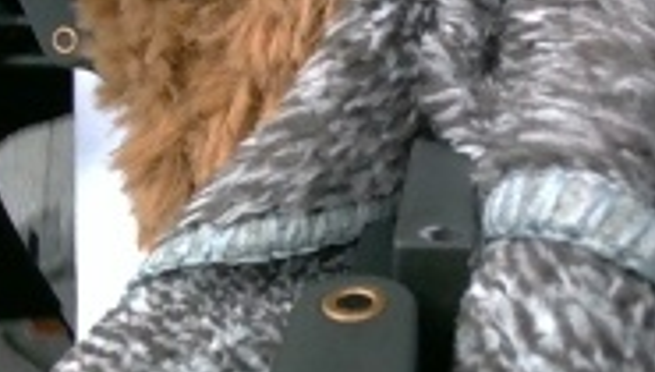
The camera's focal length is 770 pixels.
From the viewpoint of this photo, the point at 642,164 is 0.07 m away.
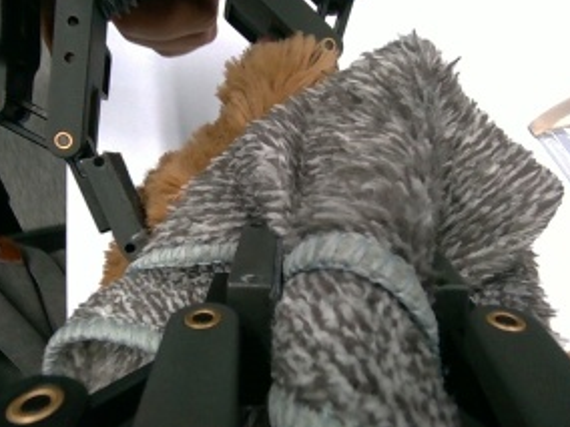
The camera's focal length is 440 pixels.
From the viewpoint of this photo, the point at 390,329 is 0.07 m away.
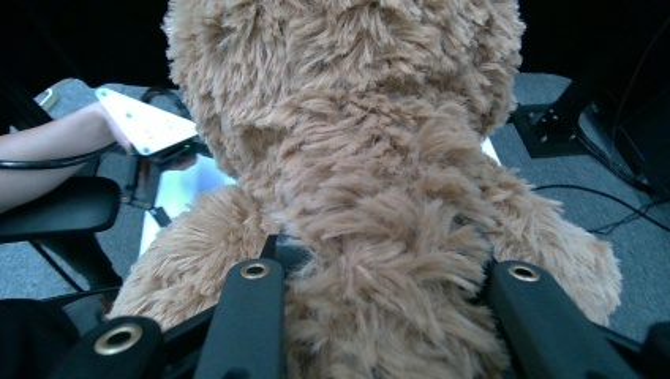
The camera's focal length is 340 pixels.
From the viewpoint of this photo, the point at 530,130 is 1.55 m away.
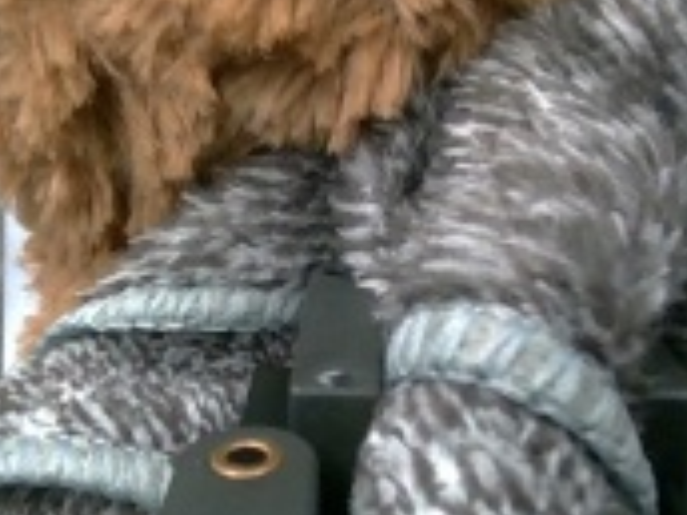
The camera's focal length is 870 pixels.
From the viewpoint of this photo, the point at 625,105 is 0.09 m away.
